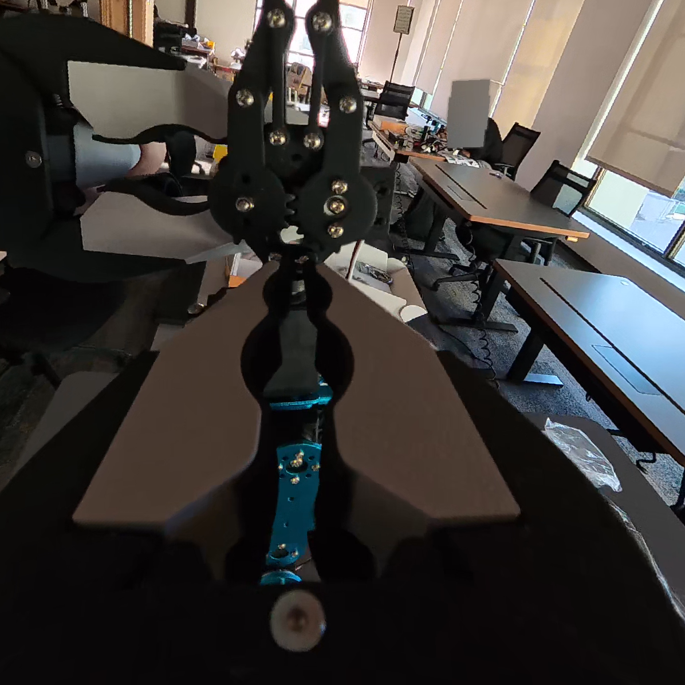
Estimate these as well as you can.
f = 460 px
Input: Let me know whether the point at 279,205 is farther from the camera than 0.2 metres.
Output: no
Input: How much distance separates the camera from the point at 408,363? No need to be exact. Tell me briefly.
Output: The depth of the point at 408,363 is 9 centimetres.
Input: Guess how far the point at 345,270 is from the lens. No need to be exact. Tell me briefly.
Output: The point at 345,270 sits 162 centimetres from the camera.
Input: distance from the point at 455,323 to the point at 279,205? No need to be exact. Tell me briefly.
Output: The distance from the point at 455,323 to the point at 279,205 is 299 centimetres.
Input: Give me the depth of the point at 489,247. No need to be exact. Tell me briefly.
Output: The distance from the camera to the point at 489,247 is 281 centimetres.
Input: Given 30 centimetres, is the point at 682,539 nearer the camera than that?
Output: no
